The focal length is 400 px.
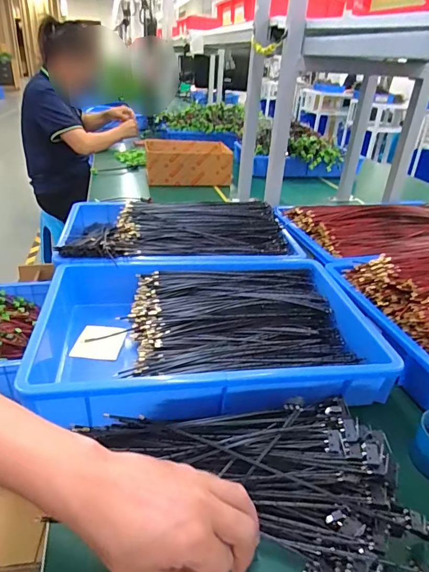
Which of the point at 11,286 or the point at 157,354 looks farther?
the point at 11,286

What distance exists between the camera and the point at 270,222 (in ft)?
2.613

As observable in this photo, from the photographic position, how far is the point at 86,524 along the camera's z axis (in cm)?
28.5

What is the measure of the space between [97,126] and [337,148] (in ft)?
3.947

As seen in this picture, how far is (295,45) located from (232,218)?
37.6 cm

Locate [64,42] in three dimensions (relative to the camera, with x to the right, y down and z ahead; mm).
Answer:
(-582, -945, 1567)

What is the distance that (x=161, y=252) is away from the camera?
706mm

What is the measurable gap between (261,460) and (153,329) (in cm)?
25.0

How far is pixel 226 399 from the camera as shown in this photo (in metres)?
0.471

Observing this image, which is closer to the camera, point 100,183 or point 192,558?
point 192,558

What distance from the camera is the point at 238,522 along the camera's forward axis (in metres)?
0.313

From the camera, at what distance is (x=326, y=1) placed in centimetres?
115.5

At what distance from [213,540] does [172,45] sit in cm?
217.6

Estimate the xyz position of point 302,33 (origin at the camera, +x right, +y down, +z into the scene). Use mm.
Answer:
(176, -507, 813)

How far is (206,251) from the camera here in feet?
2.397

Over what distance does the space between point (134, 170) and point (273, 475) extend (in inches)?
52.67

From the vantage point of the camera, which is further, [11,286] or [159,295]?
[11,286]

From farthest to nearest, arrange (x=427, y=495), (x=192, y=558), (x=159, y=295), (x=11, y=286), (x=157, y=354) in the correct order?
(x=11, y=286), (x=159, y=295), (x=157, y=354), (x=427, y=495), (x=192, y=558)

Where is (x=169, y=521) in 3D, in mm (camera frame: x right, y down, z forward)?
(-32, 166, 286)

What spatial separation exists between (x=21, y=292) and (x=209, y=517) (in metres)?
1.178

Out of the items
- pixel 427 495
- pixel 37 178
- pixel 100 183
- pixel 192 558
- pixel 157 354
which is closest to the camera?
pixel 192 558

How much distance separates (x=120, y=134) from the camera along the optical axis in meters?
1.822

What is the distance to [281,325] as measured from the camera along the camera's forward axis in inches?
24.01
